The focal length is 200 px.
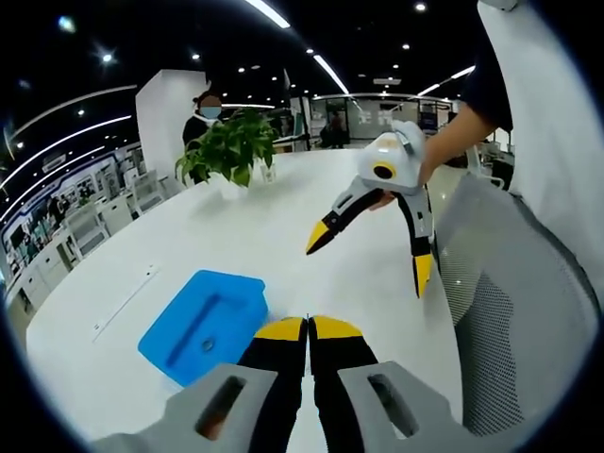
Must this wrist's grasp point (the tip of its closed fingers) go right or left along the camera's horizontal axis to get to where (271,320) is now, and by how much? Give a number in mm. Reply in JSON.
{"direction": "left", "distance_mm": 51}

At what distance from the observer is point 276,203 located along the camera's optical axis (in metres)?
0.636

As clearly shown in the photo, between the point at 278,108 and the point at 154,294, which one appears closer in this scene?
the point at 154,294

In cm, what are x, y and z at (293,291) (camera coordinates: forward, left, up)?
(29.5, 2.0, -9.7)

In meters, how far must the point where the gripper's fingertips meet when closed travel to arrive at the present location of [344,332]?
0.036

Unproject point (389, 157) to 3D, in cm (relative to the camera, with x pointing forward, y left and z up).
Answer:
(19.1, -8.9, 7.5)

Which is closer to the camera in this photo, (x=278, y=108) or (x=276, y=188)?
(x=276, y=188)

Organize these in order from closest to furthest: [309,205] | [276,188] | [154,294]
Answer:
1. [154,294]
2. [309,205]
3. [276,188]

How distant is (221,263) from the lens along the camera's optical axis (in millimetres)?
376

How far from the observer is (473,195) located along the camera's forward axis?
260 millimetres

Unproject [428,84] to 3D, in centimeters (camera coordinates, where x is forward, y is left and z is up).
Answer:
(372.7, -347.8, 406.2)

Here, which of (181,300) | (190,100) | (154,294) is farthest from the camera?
(190,100)

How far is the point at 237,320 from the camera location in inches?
9.74

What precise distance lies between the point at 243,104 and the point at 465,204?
562.8cm

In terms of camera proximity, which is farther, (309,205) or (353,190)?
(309,205)

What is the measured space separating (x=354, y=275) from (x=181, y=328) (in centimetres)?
28.0

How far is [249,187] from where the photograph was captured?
0.853 meters

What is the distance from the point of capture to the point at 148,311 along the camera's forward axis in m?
0.254

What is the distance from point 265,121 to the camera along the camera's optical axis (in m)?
0.644

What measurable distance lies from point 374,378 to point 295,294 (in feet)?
0.804

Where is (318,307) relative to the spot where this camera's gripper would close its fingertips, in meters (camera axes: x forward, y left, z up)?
(0.147, -0.014, -0.052)

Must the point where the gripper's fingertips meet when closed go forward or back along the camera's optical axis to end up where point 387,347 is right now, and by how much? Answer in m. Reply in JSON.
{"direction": "forward", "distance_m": 0.073}

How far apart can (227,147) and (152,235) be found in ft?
1.310

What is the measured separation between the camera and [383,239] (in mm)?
385

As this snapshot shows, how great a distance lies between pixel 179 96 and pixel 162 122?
21.22 inches

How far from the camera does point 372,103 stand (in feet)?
15.069

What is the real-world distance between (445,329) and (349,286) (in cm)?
16.0
